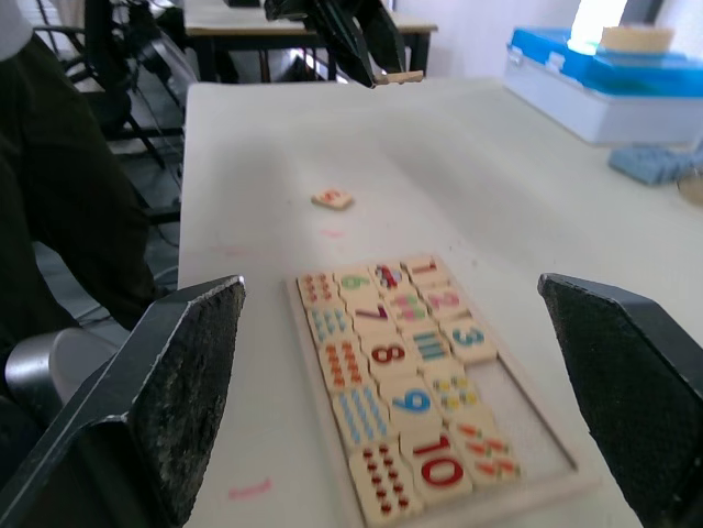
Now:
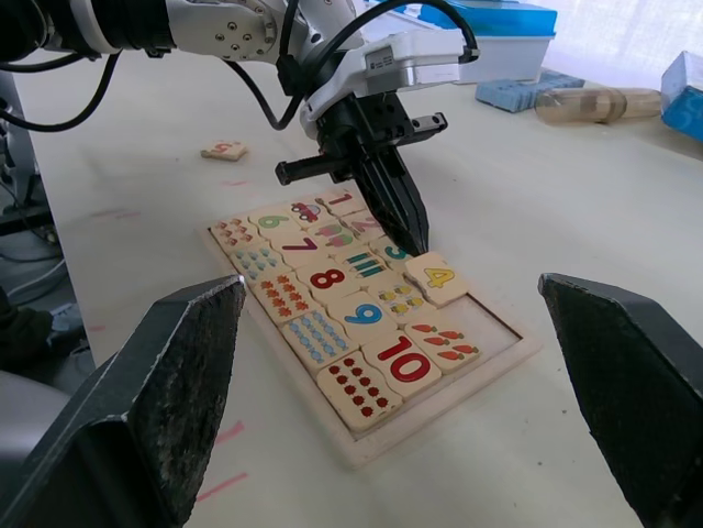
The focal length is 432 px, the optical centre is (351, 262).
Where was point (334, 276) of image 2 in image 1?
[395, 353]
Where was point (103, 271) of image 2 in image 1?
hidden
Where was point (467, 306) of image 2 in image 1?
[526, 417]
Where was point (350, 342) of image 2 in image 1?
[391, 429]
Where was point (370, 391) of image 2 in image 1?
[395, 487]
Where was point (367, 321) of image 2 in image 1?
[413, 409]
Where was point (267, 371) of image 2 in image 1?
[308, 438]
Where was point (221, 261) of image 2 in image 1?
[298, 316]
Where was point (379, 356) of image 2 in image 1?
[414, 451]
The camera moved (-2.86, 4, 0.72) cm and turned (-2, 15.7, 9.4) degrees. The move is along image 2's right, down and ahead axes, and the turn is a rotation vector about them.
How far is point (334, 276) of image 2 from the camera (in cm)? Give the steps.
In image 1: (395, 353)
Lens distortion: small
Corrected for the turn = (395, 353) rotated by (2, -15.7, -9.4) degrees = (290, 339)
Disparity in y = 339 - 276 = 63 px
Pixels from centre = 339 - 262 = 77 px
Depth = (focal length · move down - pixels from centre · move ahead) / disparity = (432 · 4 - 77 · 0.72) / 63 = (1728 - 55.44) / 63 = 1672.56 / 63 = 26.5 cm
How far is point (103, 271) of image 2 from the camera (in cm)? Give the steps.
In image 1: hidden, so can't triangulate
Estimated depth ≈ 26.7 cm
